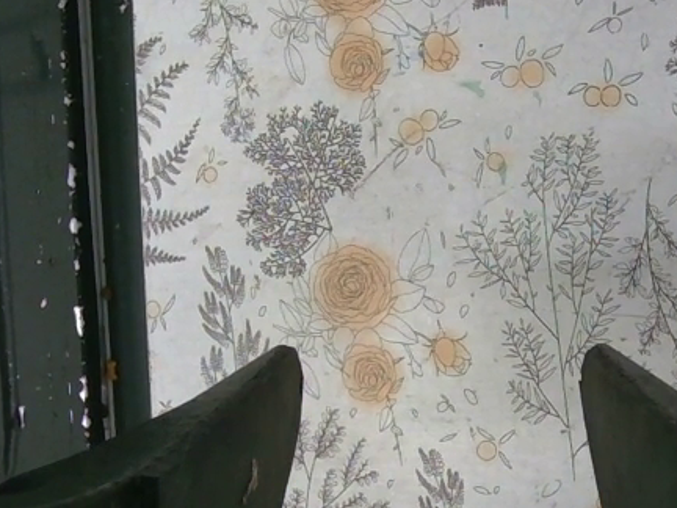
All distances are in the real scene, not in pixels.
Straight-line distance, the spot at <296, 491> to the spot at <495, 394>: 10.8 cm.
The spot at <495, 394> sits 30.2 cm from the camera.
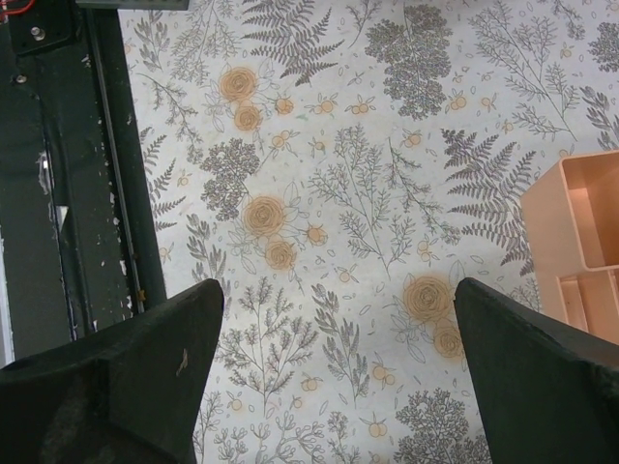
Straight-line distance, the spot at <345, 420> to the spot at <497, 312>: 28.9 cm.
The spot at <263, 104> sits 43.5 cm from the camera.
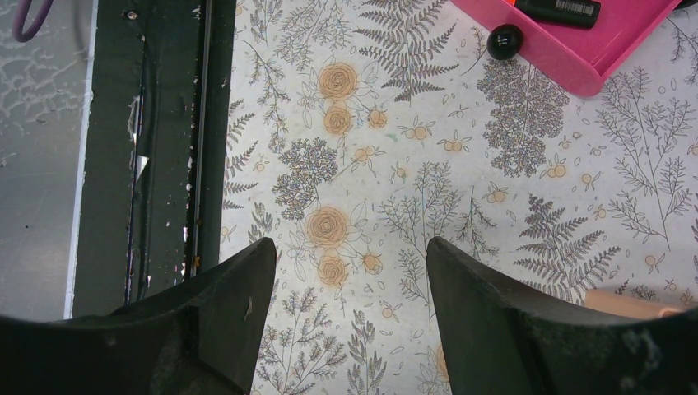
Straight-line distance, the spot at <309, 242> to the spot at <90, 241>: 23.3 cm.
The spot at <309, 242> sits 34.6 cm from the camera.
